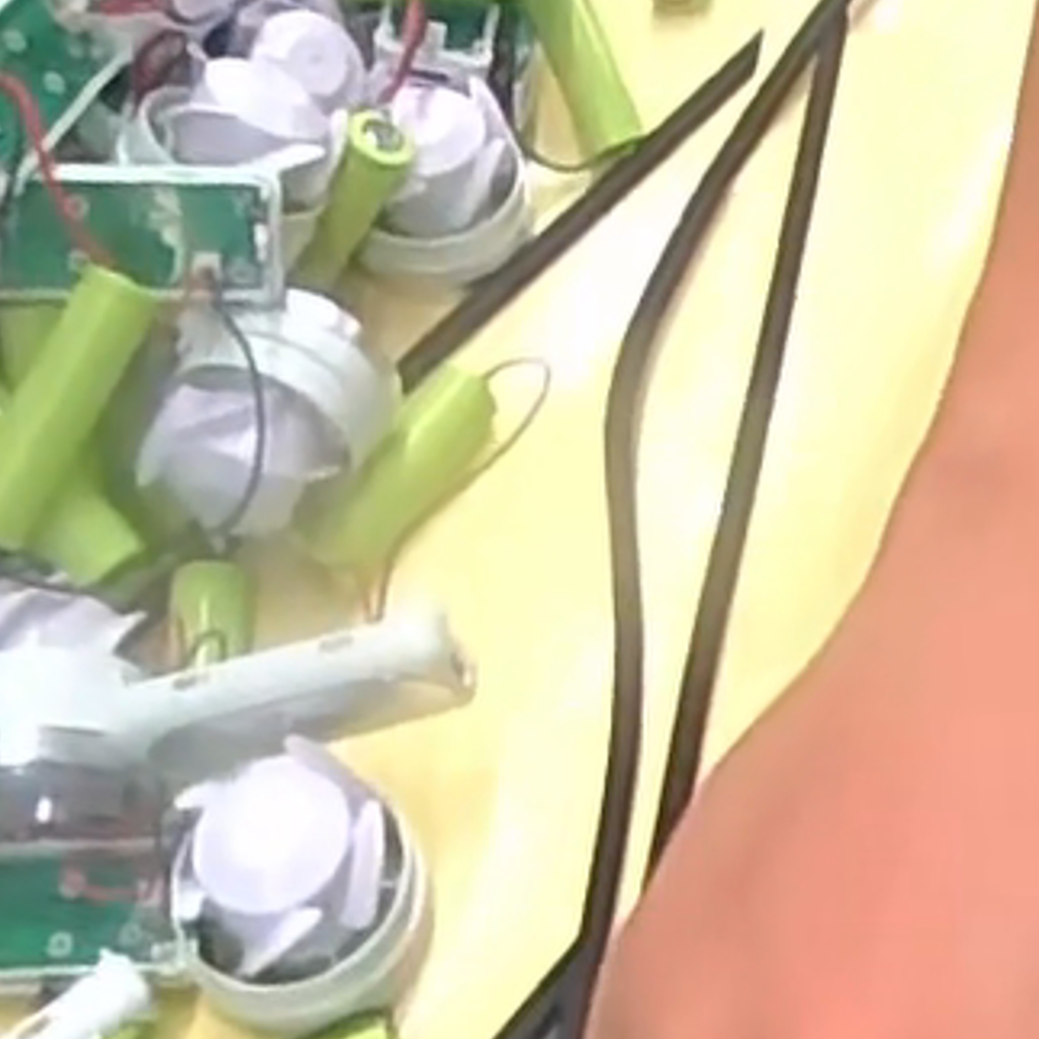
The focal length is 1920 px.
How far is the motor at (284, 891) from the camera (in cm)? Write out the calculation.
Edge pixels: (298, 742), (298, 1037)
Physical span ≈ 4.7 cm
Span in the image = 1037 - 742 = 295 px
Distance = focal length × physical span / span in the image = 1920 × 4.7 / 295 = 30.6 cm
